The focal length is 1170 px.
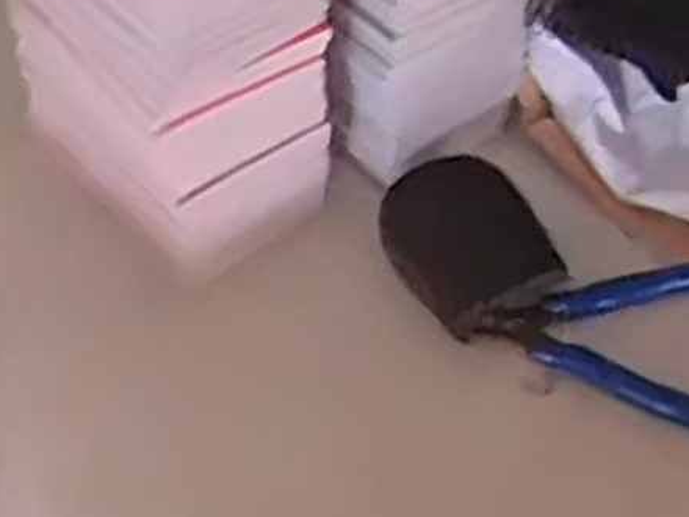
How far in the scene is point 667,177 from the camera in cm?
51.8

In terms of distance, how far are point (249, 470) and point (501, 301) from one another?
0.128m

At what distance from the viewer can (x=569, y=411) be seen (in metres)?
0.479

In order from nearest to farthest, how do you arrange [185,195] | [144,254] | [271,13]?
1. [271,13]
2. [185,195]
3. [144,254]

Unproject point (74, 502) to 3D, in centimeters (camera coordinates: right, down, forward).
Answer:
(-10.7, 9.6, 46.2)

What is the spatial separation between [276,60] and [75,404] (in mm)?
166

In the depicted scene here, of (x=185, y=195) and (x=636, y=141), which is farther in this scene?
(x=636, y=141)

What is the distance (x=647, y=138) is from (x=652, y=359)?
0.404 ft

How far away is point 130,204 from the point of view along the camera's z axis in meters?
0.512

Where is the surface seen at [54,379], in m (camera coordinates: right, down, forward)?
(-0.123, 0.052, 0.495)

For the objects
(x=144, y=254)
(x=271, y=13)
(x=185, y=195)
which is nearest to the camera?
(x=271, y=13)

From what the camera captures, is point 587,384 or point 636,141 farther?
point 636,141

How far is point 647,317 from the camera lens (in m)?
0.495

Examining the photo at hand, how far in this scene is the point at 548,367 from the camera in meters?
0.483

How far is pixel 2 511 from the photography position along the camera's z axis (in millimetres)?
461

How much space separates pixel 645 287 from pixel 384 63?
0.146 meters

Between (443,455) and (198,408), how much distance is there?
10.3 centimetres

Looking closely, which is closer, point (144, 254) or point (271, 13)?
point (271, 13)

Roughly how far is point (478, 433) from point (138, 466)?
0.455 feet

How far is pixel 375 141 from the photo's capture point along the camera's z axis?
0.548 metres

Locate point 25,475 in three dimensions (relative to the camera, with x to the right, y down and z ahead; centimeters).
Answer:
(-12.8, 8.7, 47.0)

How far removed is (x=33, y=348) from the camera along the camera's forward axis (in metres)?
0.507

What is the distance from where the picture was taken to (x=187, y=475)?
0.474 meters
